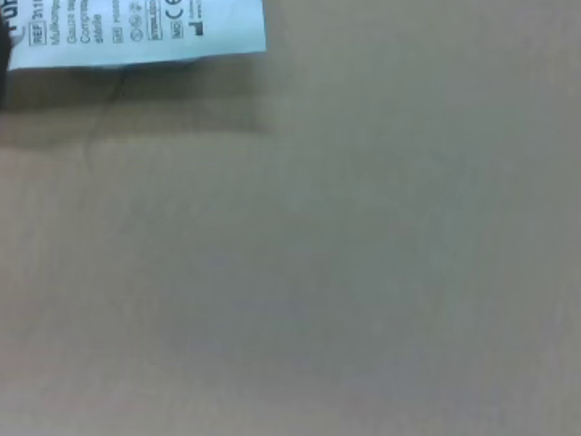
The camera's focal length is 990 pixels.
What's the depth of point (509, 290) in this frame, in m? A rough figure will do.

0.29 meters.

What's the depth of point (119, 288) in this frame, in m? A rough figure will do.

0.28 meters.

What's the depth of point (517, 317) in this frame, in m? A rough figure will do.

0.29 meters.

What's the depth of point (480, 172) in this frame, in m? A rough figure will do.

0.30 meters.

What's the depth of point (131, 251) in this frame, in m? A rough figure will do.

0.28 meters.

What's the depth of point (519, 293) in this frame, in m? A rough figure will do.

0.29 meters.

